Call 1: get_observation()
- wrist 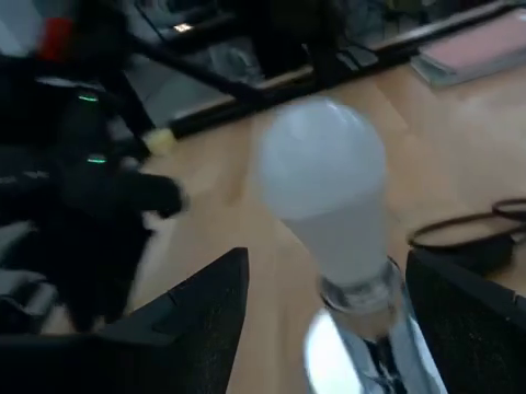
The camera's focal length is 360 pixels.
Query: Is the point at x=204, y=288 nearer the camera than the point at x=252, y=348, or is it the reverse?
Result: the point at x=204, y=288
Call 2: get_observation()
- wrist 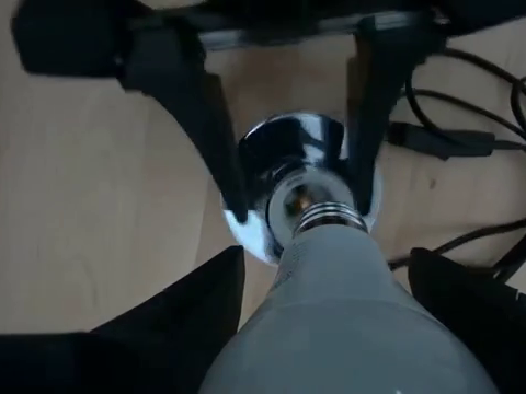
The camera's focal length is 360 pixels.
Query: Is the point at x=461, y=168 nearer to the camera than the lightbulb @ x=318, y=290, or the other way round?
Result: the lightbulb @ x=318, y=290
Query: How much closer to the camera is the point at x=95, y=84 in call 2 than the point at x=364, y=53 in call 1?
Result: 359 mm
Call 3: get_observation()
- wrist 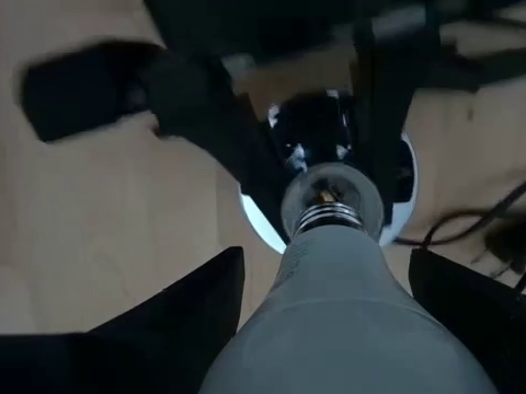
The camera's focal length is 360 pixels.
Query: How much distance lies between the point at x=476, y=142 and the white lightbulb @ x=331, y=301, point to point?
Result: about 182 mm
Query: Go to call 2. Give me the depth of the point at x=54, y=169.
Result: about 240 mm
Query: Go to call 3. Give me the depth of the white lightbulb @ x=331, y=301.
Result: about 64 mm
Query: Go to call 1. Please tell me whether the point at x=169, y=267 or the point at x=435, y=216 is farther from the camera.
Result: the point at x=169, y=267
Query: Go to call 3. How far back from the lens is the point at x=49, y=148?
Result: about 227 mm
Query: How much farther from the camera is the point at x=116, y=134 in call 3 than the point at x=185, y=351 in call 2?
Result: 154 mm
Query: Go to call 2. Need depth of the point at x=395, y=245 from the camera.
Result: about 242 mm
